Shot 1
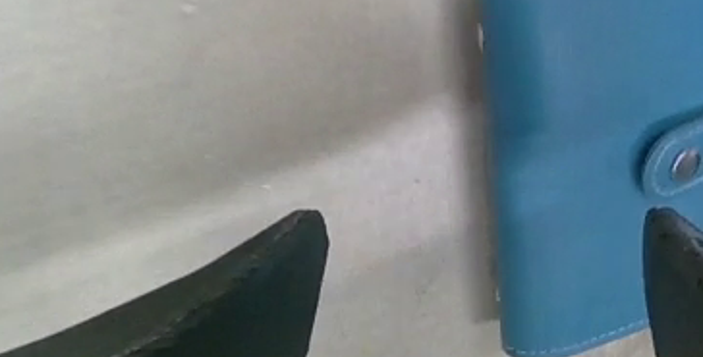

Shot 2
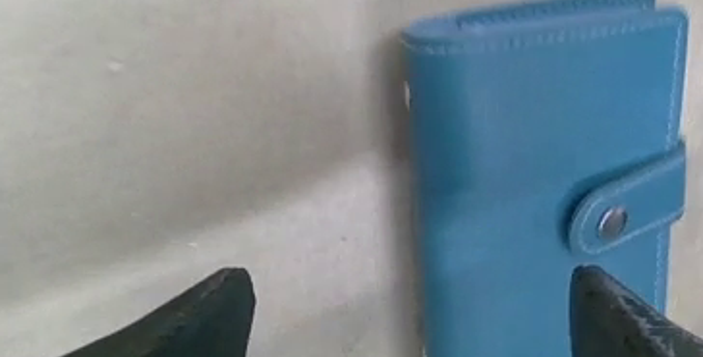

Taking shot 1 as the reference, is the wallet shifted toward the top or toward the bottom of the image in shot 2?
toward the bottom
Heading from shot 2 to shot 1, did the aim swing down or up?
down
